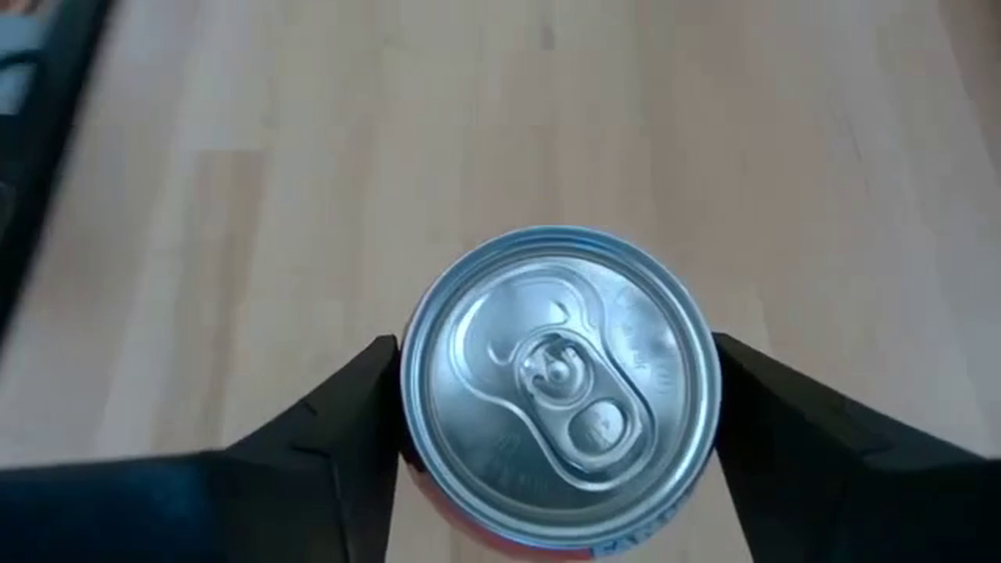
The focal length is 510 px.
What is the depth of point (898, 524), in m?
0.059
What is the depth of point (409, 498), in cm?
19.8
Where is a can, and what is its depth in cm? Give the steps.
Pixel: (560, 362)
Edges: (402, 393), (720, 393)
Span in the image = 720 - 402 = 318 px
Real span ~ 5.5 cm
Depth = focal length * real span / span in the image = 510 * 5.5 / 318 = 8.8 cm
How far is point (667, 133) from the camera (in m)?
0.260
